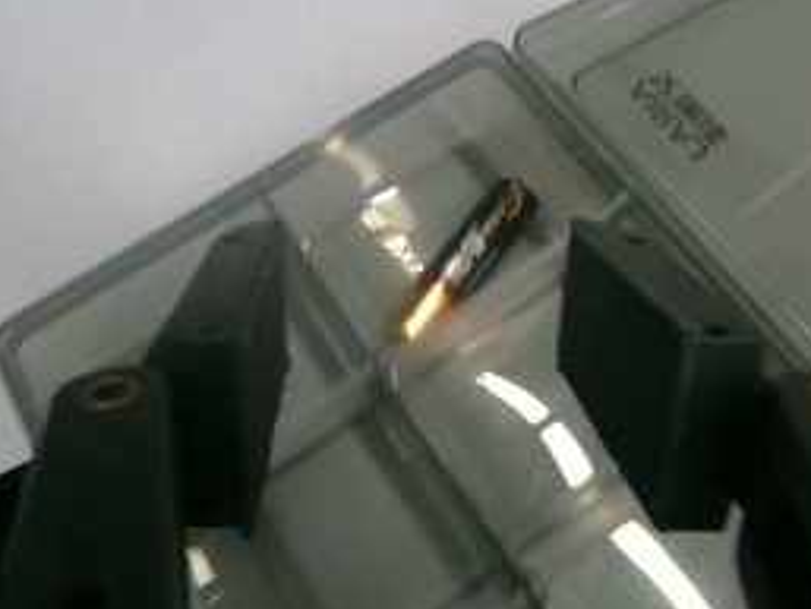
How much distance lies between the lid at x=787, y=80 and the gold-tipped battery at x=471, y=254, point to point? about 107 millimeters
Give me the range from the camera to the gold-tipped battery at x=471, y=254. about 175 millimeters
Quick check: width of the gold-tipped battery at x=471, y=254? about 13 millimeters
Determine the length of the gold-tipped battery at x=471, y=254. about 50 millimeters
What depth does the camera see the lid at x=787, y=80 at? about 194 millimeters
